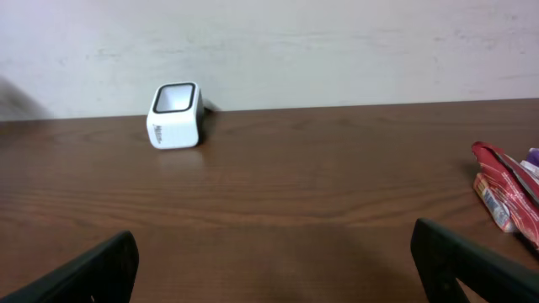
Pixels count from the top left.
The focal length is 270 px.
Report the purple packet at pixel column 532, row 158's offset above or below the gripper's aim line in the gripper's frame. down: 0.073 m
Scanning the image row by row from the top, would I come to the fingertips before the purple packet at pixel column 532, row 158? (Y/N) N
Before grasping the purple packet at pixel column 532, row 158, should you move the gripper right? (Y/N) Y
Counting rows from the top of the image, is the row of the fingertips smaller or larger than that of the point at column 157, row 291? smaller
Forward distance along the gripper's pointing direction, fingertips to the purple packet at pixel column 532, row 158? ~0.223 m
